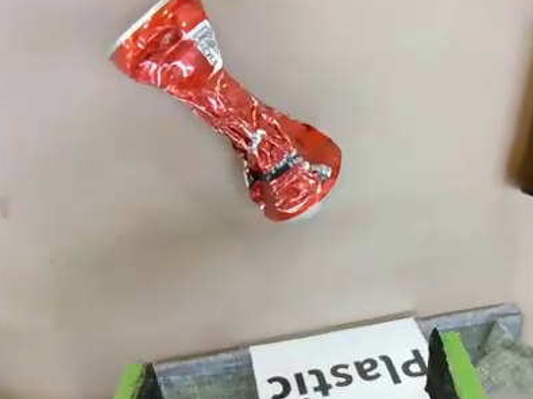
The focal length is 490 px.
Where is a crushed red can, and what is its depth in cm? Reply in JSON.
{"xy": [167, 51], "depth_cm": 20.1}
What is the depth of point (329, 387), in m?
0.27
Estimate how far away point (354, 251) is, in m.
0.29
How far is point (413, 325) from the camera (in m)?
0.30
